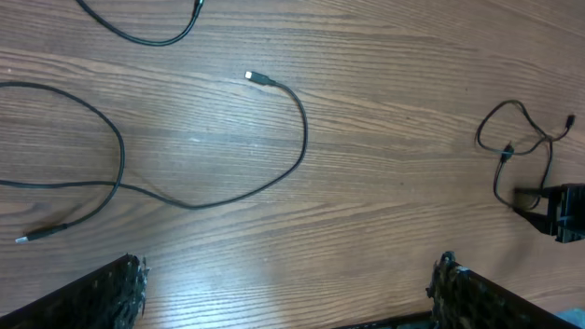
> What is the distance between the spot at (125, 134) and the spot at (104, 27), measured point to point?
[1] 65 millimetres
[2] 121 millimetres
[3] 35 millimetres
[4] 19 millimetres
2
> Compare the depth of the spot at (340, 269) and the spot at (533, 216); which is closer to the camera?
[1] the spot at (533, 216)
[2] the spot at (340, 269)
2
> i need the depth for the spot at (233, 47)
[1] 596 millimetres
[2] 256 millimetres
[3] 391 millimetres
3
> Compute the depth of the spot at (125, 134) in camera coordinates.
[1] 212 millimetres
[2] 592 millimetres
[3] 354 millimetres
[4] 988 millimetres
3
